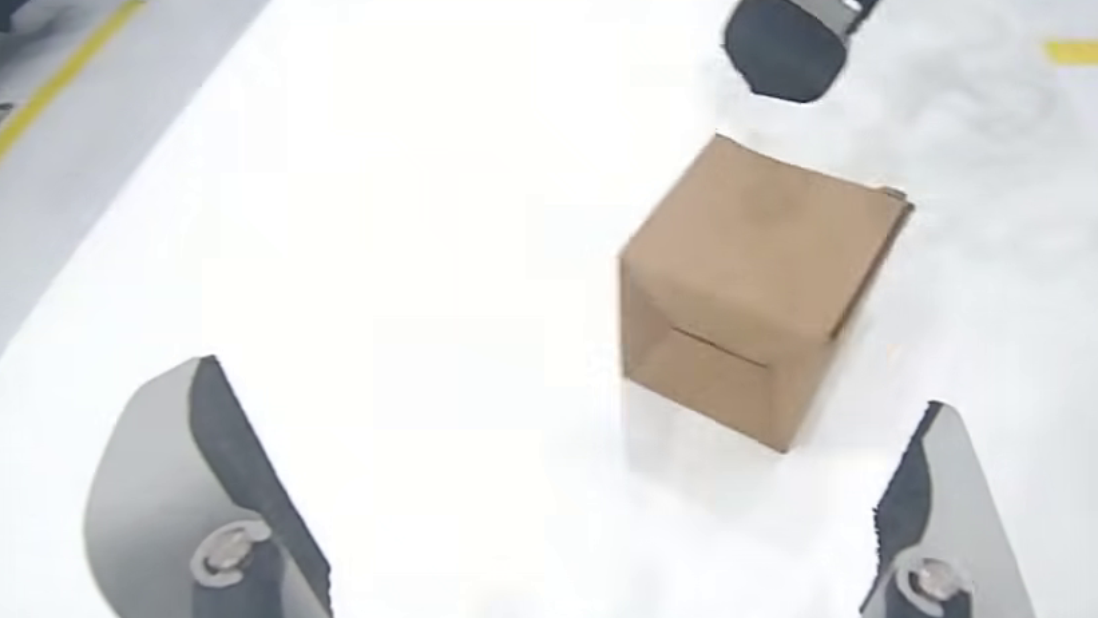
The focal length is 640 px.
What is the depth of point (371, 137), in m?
0.410
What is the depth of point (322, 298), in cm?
33.4
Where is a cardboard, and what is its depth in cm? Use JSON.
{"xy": [752, 264], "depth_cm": 22.6}
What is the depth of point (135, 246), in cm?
37.0
